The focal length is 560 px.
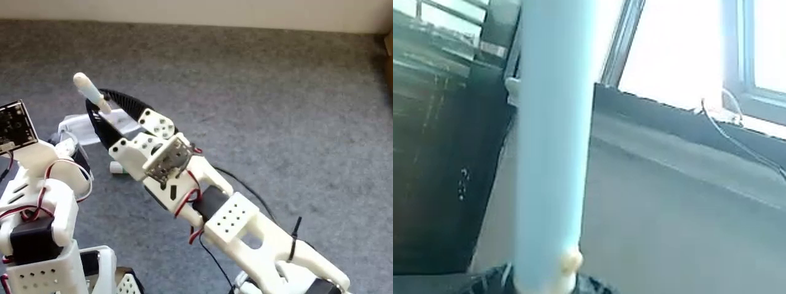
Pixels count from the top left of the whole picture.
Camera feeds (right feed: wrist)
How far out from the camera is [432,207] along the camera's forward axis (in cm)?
70.0

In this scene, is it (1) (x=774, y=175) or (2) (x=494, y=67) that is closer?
(1) (x=774, y=175)

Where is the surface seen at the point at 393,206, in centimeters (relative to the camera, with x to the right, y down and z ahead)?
(-23.6, 7.2, 66.9)

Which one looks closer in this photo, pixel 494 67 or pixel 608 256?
pixel 608 256

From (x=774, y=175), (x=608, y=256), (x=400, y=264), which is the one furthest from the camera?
(x=400, y=264)

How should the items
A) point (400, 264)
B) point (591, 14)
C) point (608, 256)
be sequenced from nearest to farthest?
point (591, 14)
point (608, 256)
point (400, 264)

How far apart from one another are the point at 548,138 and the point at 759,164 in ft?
1.194

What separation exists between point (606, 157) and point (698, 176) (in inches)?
4.98

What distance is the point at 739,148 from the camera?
44.9 cm

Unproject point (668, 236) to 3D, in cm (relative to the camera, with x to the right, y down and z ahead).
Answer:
(7.3, 8.3, 51.9)

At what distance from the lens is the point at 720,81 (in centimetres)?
101.8

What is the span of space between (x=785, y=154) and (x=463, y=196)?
0.433 metres

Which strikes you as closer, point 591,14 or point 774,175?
point 591,14

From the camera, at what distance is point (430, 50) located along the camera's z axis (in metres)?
0.660

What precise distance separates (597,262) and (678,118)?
7.12 inches

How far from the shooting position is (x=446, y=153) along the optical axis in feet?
2.286

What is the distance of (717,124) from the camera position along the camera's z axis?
1.507ft

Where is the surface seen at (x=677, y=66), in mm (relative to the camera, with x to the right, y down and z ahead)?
(147, -135, 953)

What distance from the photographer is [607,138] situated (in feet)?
1.847

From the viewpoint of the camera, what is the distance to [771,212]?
0.445 m

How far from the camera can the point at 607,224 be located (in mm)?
572

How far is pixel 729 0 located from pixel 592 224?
0.528m
